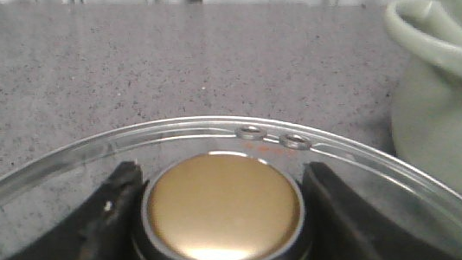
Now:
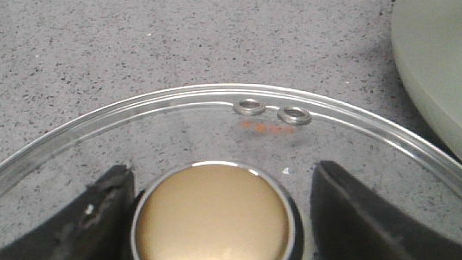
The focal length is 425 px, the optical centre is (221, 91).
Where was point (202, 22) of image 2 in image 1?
[245, 84]
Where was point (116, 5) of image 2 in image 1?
[178, 61]
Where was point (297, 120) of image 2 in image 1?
moved
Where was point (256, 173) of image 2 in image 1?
moved
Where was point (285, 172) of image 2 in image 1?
hidden
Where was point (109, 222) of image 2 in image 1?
on the gripper
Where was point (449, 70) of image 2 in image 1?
[424, 145]
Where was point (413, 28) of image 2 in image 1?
[405, 112]
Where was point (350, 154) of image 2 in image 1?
hidden
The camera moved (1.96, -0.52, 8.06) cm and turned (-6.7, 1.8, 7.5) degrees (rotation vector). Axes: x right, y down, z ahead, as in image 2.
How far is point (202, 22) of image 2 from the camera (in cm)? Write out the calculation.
Match in image 1: (245, 84)
Lens distortion: small
With the camera's turn undone = (245, 84) rotated by (6.7, -1.8, -7.5) degrees = (227, 32)
Shift in x = 227 - 202 = 25 px
Pixels from centre = 227 - 221 = 6 px
Depth = (focal length * move right - pixels from centre * move ahead) / shift = (425 * 1.96 - 6 * 8.06) / 25 = (833 - 48.36) / 25 = 784.64 / 25 = 31.4 cm
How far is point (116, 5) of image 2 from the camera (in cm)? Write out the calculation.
Match in image 1: (178, 61)
Lens distortion: small
With the camera's turn undone = (178, 61) rotated by (6.7, -1.8, -7.5) degrees = (157, 17)
Shift in x = 157 - 116 = 41 px
Pixels from centre = 157 - 221 = -64 px
Depth = (focal length * move right - pixels from centre * move ahead) / shift = (425 * 1.96 - (-64) * 8.06) / 41 = (833 - (-515.84)) / 41 = 1348.84 / 41 = 32.9 cm
